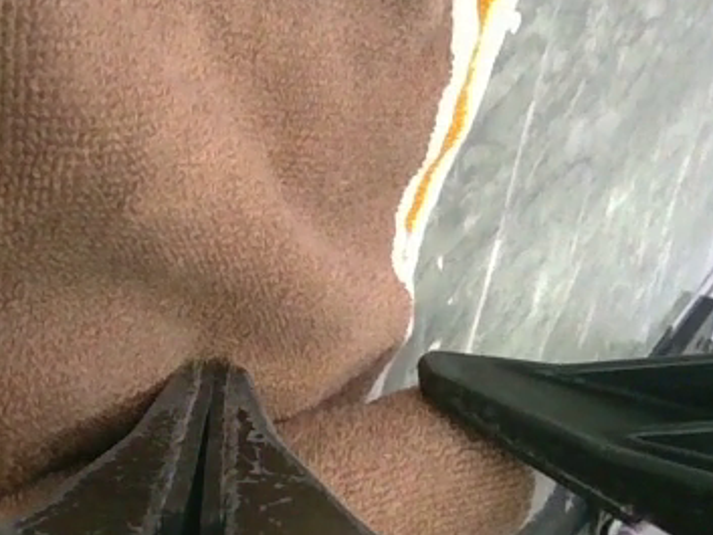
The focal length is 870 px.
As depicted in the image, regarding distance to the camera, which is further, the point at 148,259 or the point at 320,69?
the point at 320,69

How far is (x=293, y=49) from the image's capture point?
140mm

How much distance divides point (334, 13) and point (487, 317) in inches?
6.45

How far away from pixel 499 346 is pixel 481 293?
1.35 inches

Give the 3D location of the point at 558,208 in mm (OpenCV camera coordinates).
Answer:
(70, -21, 319)

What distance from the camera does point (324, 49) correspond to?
5.74 inches

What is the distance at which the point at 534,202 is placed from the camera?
29.7cm

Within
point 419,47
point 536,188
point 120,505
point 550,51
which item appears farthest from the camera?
point 536,188

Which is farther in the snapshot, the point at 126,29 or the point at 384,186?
the point at 384,186

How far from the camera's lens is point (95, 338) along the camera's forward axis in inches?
4.70

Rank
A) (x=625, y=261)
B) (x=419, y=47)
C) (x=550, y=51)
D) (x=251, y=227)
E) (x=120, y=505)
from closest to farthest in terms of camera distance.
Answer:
(x=120, y=505)
(x=251, y=227)
(x=419, y=47)
(x=550, y=51)
(x=625, y=261)

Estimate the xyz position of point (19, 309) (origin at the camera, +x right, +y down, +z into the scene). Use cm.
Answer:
(-4.4, 0.6, 10.9)

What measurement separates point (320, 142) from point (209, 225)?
0.113 ft

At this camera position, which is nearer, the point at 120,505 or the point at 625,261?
the point at 120,505

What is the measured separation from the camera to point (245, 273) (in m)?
0.135

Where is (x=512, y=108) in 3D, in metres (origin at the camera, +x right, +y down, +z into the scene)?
(0.044, -0.046, 0.260)

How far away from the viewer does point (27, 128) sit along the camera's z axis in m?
0.100

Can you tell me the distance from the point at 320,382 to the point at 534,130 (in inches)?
5.76

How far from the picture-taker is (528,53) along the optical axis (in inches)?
10.21

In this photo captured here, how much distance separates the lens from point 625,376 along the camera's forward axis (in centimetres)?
17.7

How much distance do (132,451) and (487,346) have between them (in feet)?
0.689

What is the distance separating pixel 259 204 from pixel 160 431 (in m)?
0.043

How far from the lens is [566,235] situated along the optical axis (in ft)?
1.095
